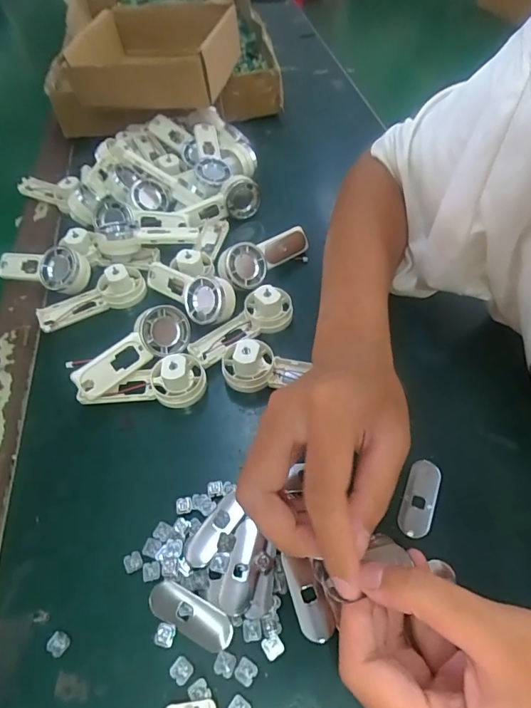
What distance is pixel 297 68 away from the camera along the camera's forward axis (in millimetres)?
679

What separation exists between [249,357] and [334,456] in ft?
0.463

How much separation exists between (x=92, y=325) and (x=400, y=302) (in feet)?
0.863

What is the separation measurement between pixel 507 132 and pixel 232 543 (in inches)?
10.89

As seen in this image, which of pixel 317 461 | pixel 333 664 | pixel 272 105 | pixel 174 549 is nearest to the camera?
pixel 317 461

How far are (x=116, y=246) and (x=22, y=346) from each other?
116mm

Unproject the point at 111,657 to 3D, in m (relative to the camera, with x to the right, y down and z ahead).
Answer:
(-0.081, 0.161, 0.233)

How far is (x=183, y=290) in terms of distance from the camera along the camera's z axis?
37.0 cm

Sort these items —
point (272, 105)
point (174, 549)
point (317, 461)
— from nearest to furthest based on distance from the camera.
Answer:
point (317, 461) < point (174, 549) < point (272, 105)

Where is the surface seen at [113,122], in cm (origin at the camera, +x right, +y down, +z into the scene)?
(-18.5, -28.2, 53.4)

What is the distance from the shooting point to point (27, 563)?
0.264m

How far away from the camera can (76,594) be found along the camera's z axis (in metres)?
0.252

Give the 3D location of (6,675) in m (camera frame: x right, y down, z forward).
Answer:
(-0.136, 0.168, 0.231)

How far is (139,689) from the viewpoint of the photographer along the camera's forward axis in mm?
223

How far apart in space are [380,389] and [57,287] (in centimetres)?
29.9

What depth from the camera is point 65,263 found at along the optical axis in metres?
0.379

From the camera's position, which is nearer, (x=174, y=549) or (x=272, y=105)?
(x=174, y=549)

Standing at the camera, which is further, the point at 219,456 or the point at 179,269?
the point at 179,269

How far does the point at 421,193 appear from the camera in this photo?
1.090ft

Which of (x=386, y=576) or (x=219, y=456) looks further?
(x=219, y=456)

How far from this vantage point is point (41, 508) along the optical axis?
0.282 m

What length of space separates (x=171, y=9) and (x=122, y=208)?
0.893 feet

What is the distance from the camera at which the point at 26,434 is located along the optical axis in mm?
319
